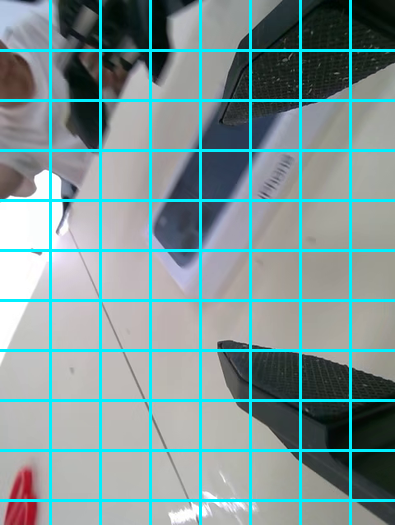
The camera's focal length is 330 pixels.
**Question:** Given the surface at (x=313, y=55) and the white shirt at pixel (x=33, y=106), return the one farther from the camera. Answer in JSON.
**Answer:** {"value": "white shirt at pixel (x=33, y=106)"}

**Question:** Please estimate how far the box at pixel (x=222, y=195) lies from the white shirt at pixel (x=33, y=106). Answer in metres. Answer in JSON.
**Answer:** {"value_m": 0.908}

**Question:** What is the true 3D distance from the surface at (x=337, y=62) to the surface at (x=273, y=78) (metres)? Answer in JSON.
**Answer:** {"value_m": 0.014}

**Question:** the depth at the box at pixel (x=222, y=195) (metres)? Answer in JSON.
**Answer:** {"value_m": 0.212}

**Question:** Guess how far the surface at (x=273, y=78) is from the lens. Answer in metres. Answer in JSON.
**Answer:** {"value_m": 0.078}

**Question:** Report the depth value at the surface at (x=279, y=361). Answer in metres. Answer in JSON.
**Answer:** {"value_m": 0.084}

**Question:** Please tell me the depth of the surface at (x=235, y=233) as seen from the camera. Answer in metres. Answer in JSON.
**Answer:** {"value_m": 0.207}

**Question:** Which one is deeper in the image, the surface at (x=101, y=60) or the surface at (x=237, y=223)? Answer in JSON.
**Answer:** {"value": "surface at (x=101, y=60)"}

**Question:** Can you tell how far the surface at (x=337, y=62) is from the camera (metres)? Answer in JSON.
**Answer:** {"value_m": 0.071}

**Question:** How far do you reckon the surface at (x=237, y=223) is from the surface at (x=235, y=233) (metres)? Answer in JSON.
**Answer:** {"value_m": 0.007}

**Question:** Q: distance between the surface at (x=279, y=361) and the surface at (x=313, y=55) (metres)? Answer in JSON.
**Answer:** {"value_m": 0.071}

